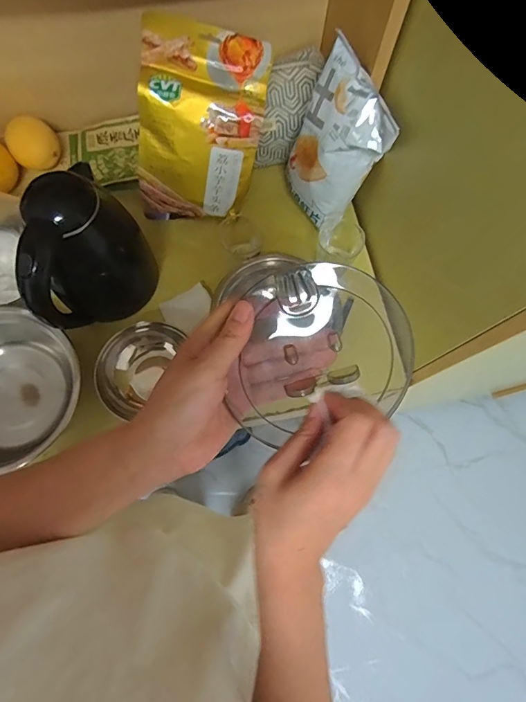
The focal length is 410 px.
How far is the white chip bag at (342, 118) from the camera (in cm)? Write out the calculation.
Opposite edges: (339, 31), (320, 229)
Physical size: about 29.8 cm
Size in the image = sqrt((339 - 320)^2 + (229 - 31)^2) = 199 px
Depth = focal length * physical size / size in the image = 410 * 29.8 / 199 = 61.4 cm
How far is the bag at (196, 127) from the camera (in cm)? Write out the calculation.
Opposite edges: (205, 24), (193, 217)
Physical size: about 29.1 cm
Size in the image = sqrt((205 - 193)^2 + (217 - 24)^2) = 193 px
Depth = focal length * physical size / size in the image = 410 * 29.1 / 193 = 61.8 cm
